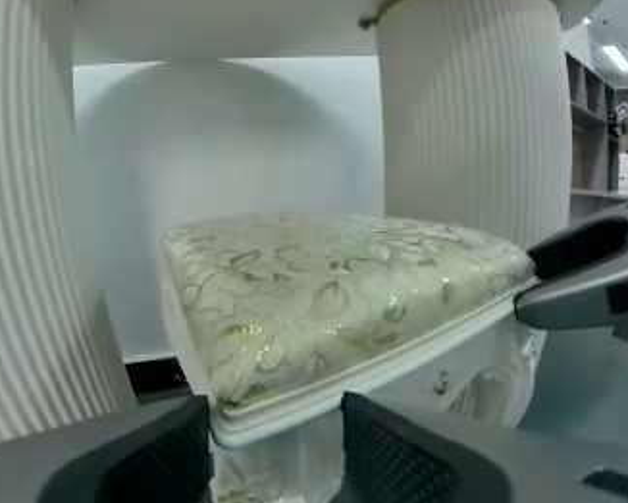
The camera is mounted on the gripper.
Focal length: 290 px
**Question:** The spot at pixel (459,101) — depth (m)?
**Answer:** 0.310 m

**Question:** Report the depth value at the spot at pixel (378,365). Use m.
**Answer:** 0.120 m

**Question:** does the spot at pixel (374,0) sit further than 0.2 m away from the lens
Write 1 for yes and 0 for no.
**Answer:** 1

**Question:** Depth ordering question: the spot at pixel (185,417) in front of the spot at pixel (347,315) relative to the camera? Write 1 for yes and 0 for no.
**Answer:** 1

